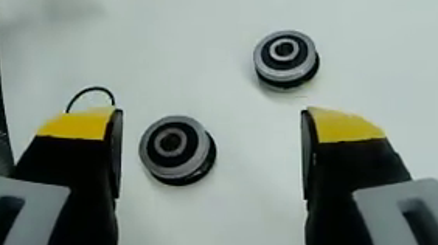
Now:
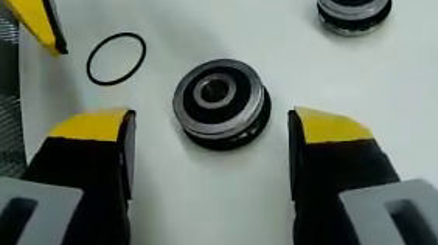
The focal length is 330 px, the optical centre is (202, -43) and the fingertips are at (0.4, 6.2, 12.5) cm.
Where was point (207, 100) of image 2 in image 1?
[165, 149]
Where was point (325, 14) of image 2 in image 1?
[261, 76]
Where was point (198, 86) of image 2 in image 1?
[157, 137]
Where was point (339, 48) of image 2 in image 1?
[275, 103]
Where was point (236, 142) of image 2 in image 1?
[191, 179]
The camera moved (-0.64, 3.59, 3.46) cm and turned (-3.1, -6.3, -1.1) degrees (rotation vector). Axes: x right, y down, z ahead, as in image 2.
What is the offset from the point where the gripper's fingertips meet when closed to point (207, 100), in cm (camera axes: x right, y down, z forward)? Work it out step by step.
Same point in image 1: (165, 149)
Lens distortion: too large to triangulate
Estimated depth ≈ 13.4 cm
Right of the camera ≈ 0.2 cm
Down from the camera ≈ 6.2 cm
Offset = (right, down, depth) − fingertips = (0.2, 6.2, 13.4) − (0.4, 6.2, 12.5) = (-0.2, 0.0, 0.9) cm
If I closed now, would that point be between the fingertips? maybe
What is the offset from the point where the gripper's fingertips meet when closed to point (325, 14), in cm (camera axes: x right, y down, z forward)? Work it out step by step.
Same point in image 1: (261, 76)
Lens distortion: too large to triangulate
Estimated depth ≈ 16.6 cm
Right of the camera ≈ 6.6 cm
Down from the camera ≈ 3.1 cm
Offset = (right, down, depth) − fingertips = (6.6, 3.1, 16.6) − (0.4, 6.2, 12.5) = (6.2, -3.1, 4.1) cm
If I closed now, would that point be between the fingertips? no
